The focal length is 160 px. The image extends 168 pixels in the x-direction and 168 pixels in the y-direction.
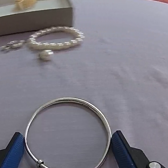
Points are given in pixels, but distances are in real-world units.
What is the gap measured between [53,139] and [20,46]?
145 millimetres

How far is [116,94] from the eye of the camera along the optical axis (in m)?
0.157

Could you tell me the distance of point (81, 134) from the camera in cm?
12.5

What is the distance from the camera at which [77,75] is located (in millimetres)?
173

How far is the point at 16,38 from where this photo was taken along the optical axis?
0.223m

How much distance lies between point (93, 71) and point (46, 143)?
95 millimetres

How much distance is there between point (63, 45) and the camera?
204 mm

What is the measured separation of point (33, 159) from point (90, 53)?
0.143m

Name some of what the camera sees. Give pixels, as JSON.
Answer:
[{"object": "thin silver bangle", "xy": [67, 137]}]

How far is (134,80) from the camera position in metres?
0.173

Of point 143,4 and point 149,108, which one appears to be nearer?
point 149,108

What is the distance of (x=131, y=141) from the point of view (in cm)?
12.3

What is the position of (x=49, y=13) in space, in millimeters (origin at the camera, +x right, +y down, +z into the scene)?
(-50, -106, 221)

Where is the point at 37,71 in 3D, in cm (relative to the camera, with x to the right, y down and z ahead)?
(-5.2, -1.4, 17.4)

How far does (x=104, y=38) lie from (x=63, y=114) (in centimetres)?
14.2

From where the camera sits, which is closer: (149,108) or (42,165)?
(42,165)

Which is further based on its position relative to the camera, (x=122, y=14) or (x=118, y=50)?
(x=122, y=14)

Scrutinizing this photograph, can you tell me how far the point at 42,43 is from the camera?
202 mm
